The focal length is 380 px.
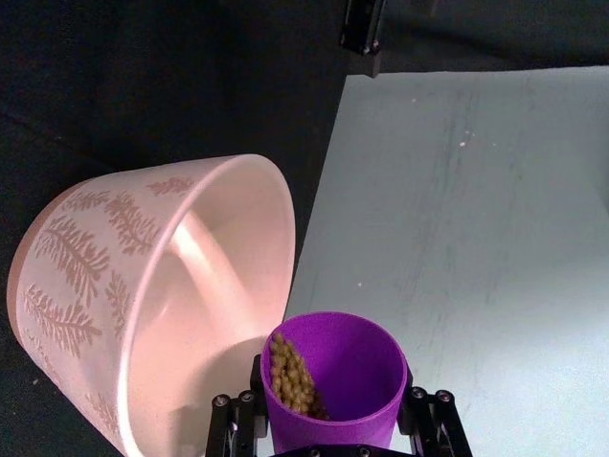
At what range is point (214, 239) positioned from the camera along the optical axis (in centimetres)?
22.4

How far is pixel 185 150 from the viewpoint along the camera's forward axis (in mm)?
232

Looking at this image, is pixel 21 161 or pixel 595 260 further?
pixel 595 260

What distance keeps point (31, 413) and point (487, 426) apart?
2.255 feet

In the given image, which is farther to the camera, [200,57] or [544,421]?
[544,421]

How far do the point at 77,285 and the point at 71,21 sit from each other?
108mm

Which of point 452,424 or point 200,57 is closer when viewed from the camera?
point 452,424

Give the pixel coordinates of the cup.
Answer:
(334, 380)

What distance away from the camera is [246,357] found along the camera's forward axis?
0.21 meters

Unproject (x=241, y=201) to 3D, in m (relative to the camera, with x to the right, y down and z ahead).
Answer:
(-0.034, -0.014, 0.202)

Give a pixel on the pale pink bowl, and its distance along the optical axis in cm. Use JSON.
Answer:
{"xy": [113, 286], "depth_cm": 11.2}

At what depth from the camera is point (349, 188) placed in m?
0.79

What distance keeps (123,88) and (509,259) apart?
27.39 inches

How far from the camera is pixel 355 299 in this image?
739 mm

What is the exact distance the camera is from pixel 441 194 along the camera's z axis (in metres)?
0.74

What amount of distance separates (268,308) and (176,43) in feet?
0.52

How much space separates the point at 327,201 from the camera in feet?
2.62

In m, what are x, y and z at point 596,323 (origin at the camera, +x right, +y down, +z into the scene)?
(0.491, 0.160, 0.630)

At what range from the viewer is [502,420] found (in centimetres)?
63.3
